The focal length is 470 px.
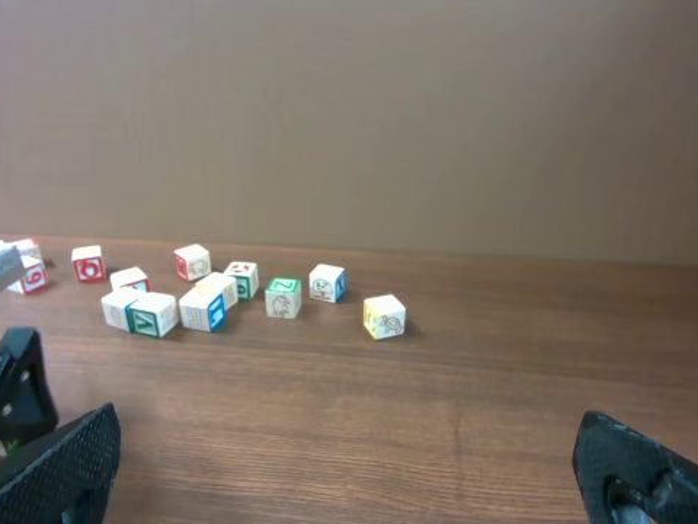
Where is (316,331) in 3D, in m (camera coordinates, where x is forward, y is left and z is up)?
(0.460, 0.032, -0.067)

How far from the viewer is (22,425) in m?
0.278

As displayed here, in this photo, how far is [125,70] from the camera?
1.830ft

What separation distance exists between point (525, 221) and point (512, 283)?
0.098m

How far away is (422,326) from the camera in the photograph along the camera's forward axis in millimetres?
473

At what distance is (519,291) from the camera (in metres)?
0.542

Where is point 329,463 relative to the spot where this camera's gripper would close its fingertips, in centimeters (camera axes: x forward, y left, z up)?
(22.2, 1.3, -10.1)

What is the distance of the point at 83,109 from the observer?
581 millimetres

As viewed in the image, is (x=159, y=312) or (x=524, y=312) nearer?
(x=159, y=312)

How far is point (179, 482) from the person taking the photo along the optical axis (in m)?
0.301

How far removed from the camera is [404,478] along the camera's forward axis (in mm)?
307

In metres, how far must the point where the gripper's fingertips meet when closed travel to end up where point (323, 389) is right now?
0.299

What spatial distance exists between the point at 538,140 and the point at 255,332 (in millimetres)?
398

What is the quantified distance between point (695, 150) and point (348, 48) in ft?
1.408

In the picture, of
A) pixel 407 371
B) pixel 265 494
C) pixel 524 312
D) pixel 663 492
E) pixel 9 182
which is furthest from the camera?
pixel 9 182

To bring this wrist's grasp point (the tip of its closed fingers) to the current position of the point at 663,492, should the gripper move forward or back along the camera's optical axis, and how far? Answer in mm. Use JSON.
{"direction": "back", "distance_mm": 25}

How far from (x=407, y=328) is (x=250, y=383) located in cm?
16.5

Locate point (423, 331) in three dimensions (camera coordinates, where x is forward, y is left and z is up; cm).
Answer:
(46.5, -7.4, -6.8)

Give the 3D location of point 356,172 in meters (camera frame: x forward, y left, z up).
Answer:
(0.595, -0.010, 0.113)

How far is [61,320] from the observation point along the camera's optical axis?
18.29 inches

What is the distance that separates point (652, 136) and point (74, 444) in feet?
2.130

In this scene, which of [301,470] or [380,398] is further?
[380,398]

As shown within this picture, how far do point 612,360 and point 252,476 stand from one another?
0.331 metres

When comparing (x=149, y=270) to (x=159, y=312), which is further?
(x=149, y=270)

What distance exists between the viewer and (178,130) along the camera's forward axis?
58.5 centimetres

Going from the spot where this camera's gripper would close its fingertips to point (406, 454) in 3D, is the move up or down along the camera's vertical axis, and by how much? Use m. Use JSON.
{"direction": "down", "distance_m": 0.098}

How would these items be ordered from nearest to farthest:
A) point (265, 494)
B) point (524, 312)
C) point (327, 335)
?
point (265, 494), point (327, 335), point (524, 312)
